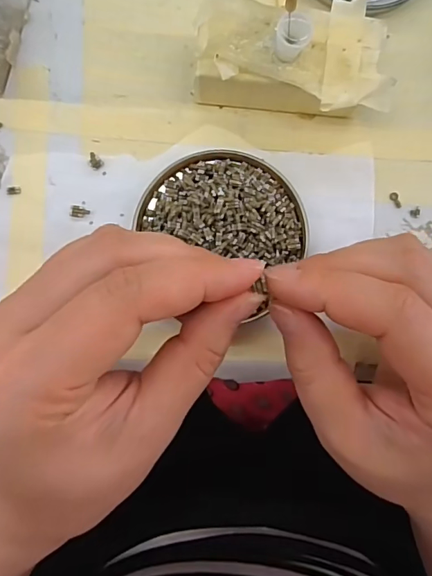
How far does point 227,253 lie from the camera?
8.24 inches

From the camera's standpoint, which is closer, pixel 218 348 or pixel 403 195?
pixel 218 348

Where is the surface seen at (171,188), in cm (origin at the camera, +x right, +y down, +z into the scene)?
(-2.1, -4.7, 21.1)

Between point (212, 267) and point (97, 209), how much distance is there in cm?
10.0

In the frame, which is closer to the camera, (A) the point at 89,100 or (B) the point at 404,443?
(B) the point at 404,443

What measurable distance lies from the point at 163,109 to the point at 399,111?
0.118 m

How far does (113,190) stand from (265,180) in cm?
7.2

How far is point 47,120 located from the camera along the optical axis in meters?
0.216

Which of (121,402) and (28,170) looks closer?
(121,402)

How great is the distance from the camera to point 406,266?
0.144 m

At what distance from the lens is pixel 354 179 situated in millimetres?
218

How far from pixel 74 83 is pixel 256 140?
3.61 inches

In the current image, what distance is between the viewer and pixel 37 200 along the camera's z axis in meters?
0.217

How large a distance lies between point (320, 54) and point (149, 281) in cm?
12.9

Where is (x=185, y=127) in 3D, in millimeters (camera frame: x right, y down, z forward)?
(-15, -78, 216)

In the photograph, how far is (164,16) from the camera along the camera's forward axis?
21.5cm

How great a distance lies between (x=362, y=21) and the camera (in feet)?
0.603

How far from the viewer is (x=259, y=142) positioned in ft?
0.706

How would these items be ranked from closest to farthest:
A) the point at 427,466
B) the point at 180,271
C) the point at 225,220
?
the point at 180,271
the point at 427,466
the point at 225,220

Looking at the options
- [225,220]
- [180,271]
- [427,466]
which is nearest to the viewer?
[180,271]

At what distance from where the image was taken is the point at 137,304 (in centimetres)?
12.7

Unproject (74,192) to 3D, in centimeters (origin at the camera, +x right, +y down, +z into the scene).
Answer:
(-6.6, -4.6, 21.6)

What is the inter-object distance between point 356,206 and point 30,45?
175mm
